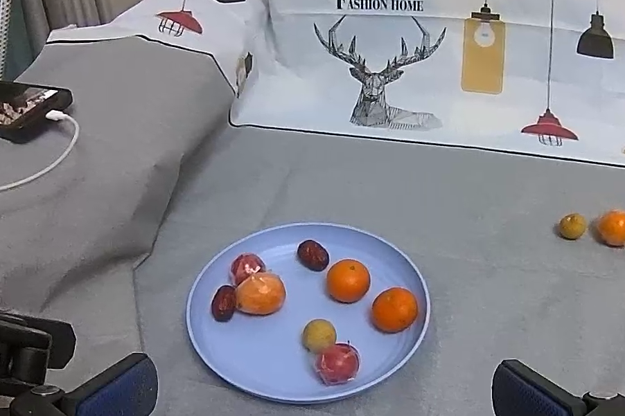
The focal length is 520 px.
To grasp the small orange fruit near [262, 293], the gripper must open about 0.041 m.
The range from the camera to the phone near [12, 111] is 0.407 m.
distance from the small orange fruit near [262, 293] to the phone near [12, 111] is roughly 0.289 m
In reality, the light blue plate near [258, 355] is 0.197 m wide.
